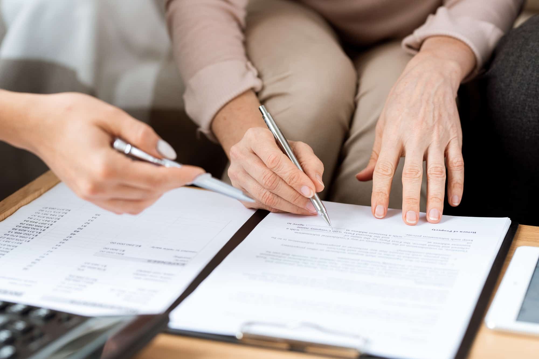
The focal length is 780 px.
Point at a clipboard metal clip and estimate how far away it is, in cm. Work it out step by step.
Location: (303, 338)
Endpoints: (239, 331), (364, 346)
Apparent size = sqrt((364 - 239)^2 + (346 - 331)^2) = 126 px
Real size ≈ 9.8 cm
Distance = focal length * real size / apparent size = 780 * 9.8 / 126 = 60.7 cm
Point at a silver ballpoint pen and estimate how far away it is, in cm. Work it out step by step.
Location: (169, 163)
Endpoints: (113, 143), (254, 201)
Apparent size = sqrt((254 - 113)^2 + (201 - 143)^2) = 152 px
Real size ≈ 13.3 cm
Distance = focal length * real size / apparent size = 780 * 13.3 / 152 = 68.2 cm
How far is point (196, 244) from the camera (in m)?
0.742
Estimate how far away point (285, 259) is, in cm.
70.4
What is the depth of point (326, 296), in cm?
64.7
